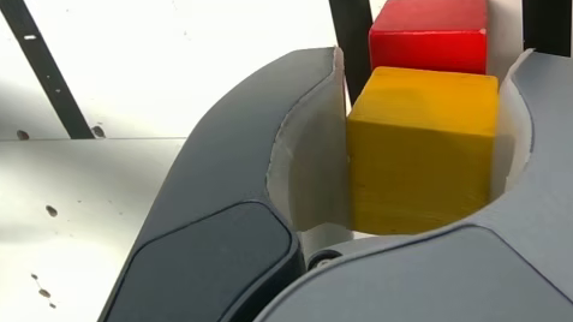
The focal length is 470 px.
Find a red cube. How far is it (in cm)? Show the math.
Pixel: (433, 34)
Opposite edges: (369, 35), (485, 35)
Size in the image = 485 - 369 = 116 px
True size ≈ 4.0 cm
Depth = focal length × true size / size in the image = 470 × 4.0 / 116 = 16.2 cm
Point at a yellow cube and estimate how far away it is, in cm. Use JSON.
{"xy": [416, 133], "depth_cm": 12.1}
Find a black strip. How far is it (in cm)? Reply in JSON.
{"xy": [70, 113], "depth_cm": 28.3}
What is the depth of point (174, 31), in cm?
23.5
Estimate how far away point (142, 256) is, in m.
0.069
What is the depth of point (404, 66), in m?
0.166
